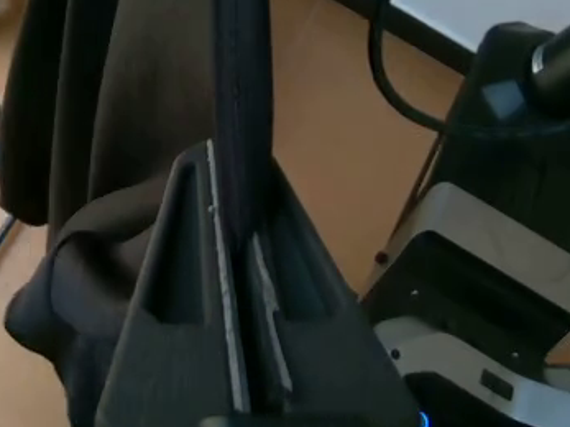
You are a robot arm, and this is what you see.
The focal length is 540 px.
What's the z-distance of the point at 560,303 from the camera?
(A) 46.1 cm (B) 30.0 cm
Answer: A
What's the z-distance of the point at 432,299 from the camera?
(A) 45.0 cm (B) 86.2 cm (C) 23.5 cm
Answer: A
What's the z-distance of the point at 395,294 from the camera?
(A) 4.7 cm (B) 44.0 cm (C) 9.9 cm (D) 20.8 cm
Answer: B
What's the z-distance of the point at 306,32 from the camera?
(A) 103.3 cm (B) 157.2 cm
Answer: B
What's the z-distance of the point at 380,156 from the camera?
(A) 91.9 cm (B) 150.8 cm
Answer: B
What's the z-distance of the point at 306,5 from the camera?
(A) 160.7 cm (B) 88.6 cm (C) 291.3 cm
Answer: A
